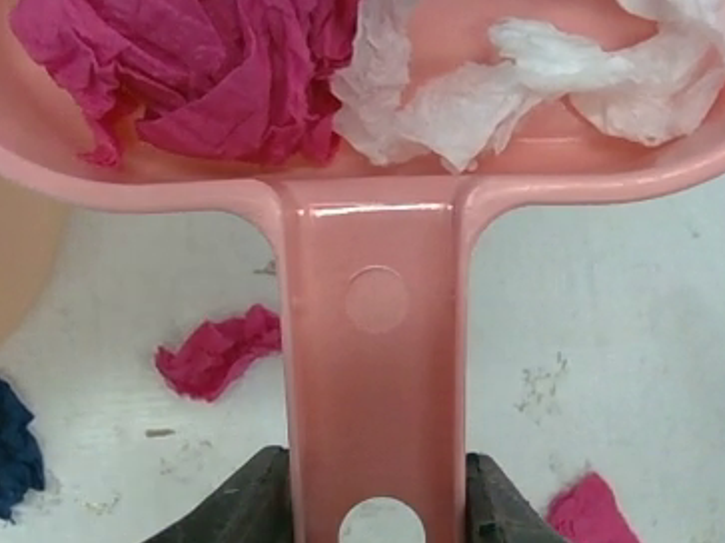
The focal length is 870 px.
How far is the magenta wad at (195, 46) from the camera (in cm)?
13.6
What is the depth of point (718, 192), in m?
0.490
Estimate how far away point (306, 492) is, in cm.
12.6
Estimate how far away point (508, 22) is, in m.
0.134
